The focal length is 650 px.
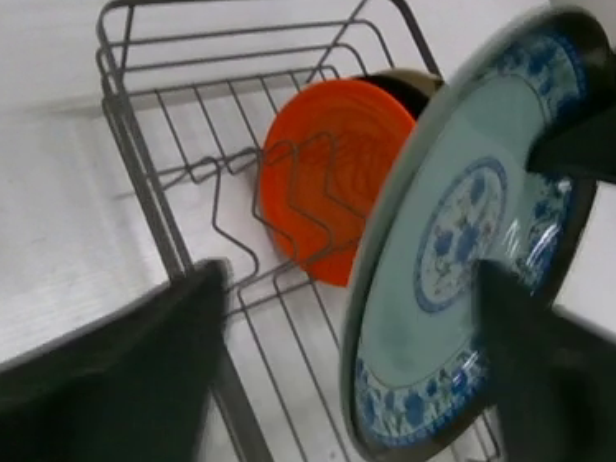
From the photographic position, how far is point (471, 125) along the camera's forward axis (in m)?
0.180

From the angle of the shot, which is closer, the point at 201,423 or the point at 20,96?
the point at 201,423

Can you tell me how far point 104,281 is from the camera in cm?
43.9

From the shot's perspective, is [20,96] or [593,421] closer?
[593,421]

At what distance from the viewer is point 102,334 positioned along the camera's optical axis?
0.102 m

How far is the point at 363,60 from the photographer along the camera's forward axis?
24.30 inches

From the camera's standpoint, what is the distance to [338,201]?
467 millimetres

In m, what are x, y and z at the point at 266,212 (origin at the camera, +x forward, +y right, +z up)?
(0.506, -0.032, 0.014)

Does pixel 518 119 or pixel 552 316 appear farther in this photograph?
pixel 518 119

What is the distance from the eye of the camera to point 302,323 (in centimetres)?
50.1

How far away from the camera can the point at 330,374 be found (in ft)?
1.645

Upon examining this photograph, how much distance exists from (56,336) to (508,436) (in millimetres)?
365

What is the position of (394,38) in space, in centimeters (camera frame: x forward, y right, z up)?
(65.1, 8.9, 19.9)

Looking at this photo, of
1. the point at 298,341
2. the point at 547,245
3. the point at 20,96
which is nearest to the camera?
the point at 547,245

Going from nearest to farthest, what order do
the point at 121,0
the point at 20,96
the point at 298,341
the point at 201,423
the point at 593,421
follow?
1. the point at 593,421
2. the point at 201,423
3. the point at 121,0
4. the point at 20,96
5. the point at 298,341

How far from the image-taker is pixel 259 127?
534 mm

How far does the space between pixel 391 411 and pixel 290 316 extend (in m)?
0.299

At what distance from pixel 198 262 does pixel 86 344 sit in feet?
1.244

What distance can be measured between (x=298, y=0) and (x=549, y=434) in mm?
576

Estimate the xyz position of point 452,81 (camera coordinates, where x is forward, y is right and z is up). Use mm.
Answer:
(151, 35, 36)

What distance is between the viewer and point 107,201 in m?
0.456

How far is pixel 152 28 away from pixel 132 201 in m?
0.147

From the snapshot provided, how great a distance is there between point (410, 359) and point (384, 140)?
249 mm
